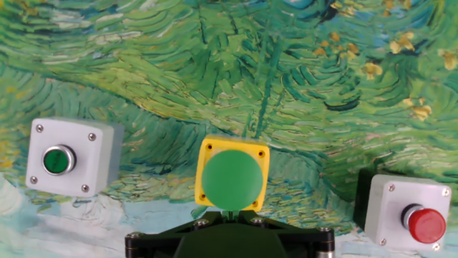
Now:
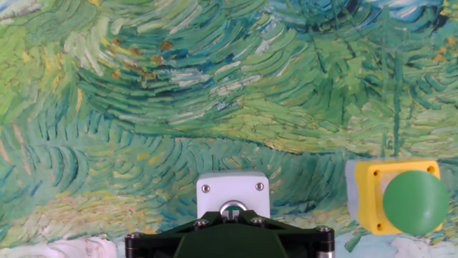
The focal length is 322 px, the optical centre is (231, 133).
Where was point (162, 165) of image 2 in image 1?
[27, 102]
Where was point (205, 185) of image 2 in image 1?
[40, 125]
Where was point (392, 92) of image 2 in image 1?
[265, 77]
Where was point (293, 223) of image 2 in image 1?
[148, 182]
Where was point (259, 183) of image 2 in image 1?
[91, 134]
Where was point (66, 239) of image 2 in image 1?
out of view
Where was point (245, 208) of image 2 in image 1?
[72, 155]
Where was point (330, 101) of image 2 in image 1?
[204, 72]
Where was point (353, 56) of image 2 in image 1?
[235, 33]
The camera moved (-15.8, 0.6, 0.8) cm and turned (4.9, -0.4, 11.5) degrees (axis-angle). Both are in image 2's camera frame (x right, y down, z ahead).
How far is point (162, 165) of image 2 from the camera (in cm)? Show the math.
In image 1: (27, 102)
Lens distortion: small
Corrected for the turn = (27, 102) rotated by (-4.9, 0.4, -11.5) degrees = (31, 170)
Shift in x = 31 - 162 = -131 px
Pixels from centre = 31 - 231 = -200 px
Depth = (focal length · move right - pixels from centre · move ahead) / shift = (322 · (-15.8) - (-200) · 0.8) / (-131) = (-5087.6 - (-160)) / (-131) = -4927.6 / (-131) = 37.6 cm
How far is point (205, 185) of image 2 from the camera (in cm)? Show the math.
In image 1: (40, 125)
Lens distortion: small
Corrected for the turn = (40, 125) rotated by (-4.9, 0.4, -11.5) degrees = (47, 191)
Shift in x = 47 - 205 = -158 px
Pixels from centre = 47 - 231 = -184 px
Depth = (focal length · move right - pixels from centre · move ahead) / shift = (322 · (-15.8) - (-184) · 0.8) / (-158) = (-5087.6 - (-147.2)) / (-158) = -4940.4 / (-158) = 31.3 cm
